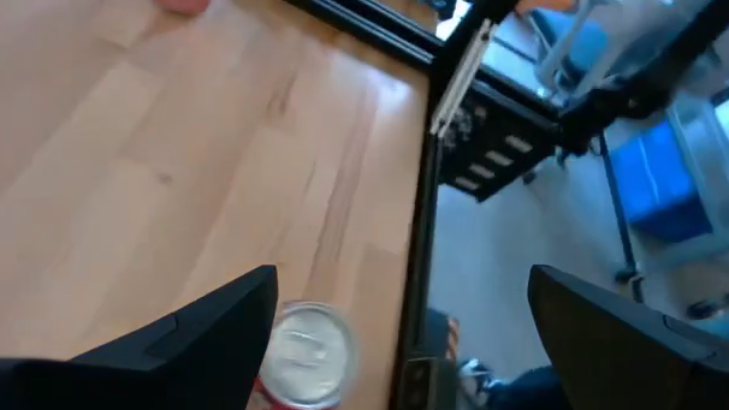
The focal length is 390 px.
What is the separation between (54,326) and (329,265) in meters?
0.207

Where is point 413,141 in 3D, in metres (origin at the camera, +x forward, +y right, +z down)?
(0.494, 0.061, -0.080)

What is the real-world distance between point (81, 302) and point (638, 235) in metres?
2.524

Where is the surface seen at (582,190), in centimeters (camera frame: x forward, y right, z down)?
(212.6, 119.5, -7.8)

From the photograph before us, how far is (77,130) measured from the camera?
32.2cm

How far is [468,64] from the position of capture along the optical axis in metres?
0.501

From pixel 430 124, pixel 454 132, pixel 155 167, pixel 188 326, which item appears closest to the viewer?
pixel 188 326

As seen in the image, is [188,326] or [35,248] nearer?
[188,326]

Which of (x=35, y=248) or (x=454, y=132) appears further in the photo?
(x=454, y=132)

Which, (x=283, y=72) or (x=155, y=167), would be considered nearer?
(x=155, y=167)

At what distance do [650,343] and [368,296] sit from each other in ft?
1.026

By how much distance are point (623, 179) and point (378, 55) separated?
7.705 feet

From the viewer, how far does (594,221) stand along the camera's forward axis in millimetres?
2034

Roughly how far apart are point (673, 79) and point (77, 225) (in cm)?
67.9

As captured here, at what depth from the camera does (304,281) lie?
346 mm

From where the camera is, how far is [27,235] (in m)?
0.274

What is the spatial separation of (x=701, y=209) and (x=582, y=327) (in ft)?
8.223

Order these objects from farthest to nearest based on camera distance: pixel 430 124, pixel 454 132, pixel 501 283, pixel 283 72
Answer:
1. pixel 501 283
2. pixel 454 132
3. pixel 430 124
4. pixel 283 72

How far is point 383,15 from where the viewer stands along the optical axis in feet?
1.834

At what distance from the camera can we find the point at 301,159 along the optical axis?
1.332 feet

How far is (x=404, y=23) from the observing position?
1.862 ft

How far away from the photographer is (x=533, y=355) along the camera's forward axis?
1457 millimetres

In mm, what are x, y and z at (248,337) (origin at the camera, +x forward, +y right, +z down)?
(86, -26, 30)
